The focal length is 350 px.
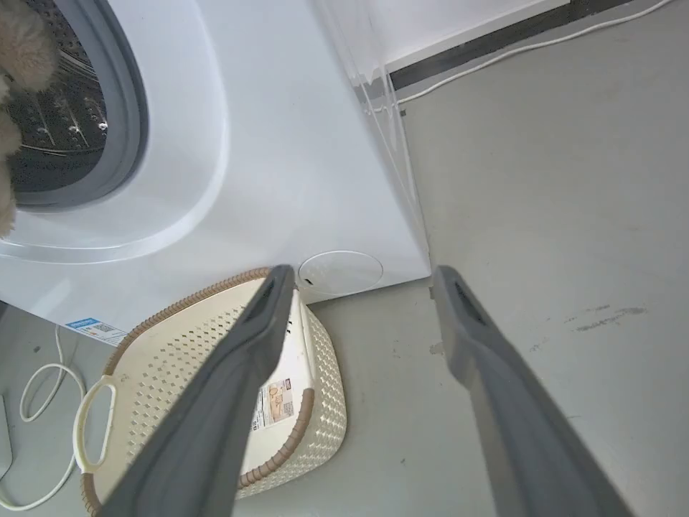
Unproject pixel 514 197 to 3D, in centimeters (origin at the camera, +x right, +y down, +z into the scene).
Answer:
(26.1, -9.5, 53.3)

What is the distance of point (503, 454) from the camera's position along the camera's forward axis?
0.061m

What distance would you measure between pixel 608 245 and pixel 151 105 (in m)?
0.533

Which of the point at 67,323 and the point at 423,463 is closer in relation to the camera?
the point at 423,463

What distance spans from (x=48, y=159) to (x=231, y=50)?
1.097 feet

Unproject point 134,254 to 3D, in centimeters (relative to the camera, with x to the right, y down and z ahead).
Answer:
(-25.5, -0.5, 42.8)

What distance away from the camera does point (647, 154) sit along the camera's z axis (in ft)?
1.564

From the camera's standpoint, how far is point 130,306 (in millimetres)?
530

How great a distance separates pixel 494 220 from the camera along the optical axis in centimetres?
52.7

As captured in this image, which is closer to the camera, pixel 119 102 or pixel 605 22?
pixel 119 102

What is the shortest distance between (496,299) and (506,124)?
342 mm

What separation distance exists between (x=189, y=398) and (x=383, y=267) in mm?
400

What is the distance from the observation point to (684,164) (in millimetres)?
446

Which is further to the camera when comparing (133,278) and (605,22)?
(605,22)

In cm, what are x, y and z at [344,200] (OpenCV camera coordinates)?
(-0.1, -5.9, 35.5)

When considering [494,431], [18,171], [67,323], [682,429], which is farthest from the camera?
[67,323]

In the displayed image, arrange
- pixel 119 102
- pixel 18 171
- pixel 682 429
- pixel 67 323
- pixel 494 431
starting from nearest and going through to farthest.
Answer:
pixel 494 431
pixel 119 102
pixel 682 429
pixel 18 171
pixel 67 323

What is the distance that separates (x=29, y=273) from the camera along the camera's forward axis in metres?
0.458

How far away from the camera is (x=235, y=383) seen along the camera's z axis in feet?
0.230

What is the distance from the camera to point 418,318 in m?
0.492

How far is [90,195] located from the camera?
37.2 cm

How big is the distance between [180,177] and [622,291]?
512mm

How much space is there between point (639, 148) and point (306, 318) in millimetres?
528
